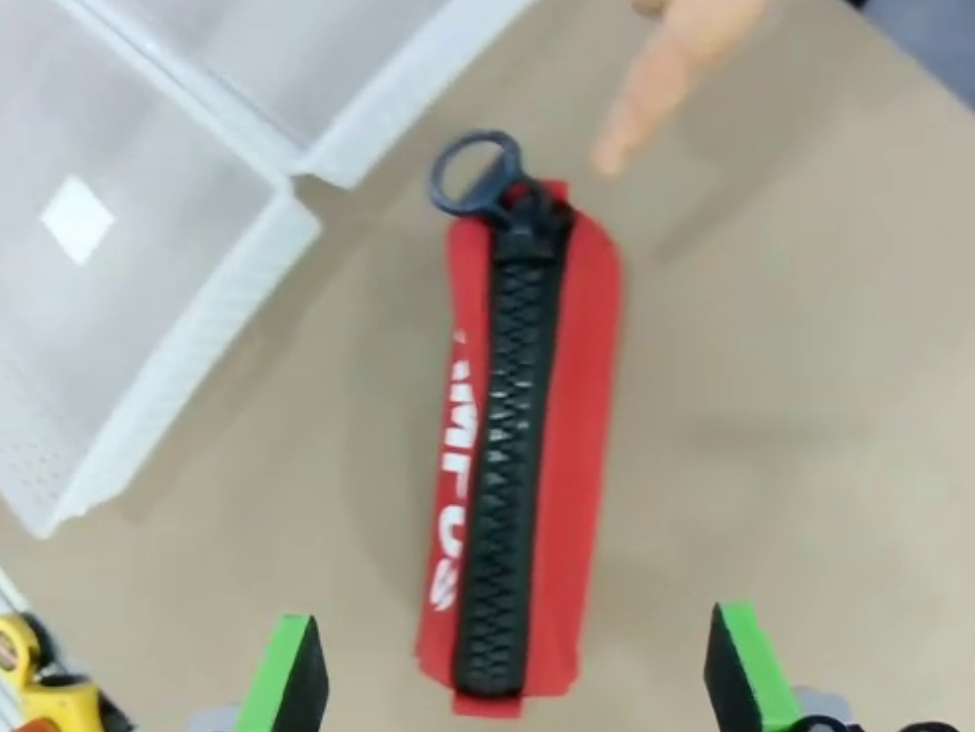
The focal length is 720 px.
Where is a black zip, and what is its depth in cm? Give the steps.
Position in the image: (529, 244)
Edge pixels: (480, 695), (534, 185)
Span in the image = √((534 − 480)² + (695 − 185)²) = 513 px
True span ≈ 19.8 cm
Distance = focal length × true span / span in the image = 720 × 19.8 / 513 = 27.8 cm
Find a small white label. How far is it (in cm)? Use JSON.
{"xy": [76, 218], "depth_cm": 37.0}
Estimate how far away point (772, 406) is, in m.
0.335
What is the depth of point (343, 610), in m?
0.362
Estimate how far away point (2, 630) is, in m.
0.498
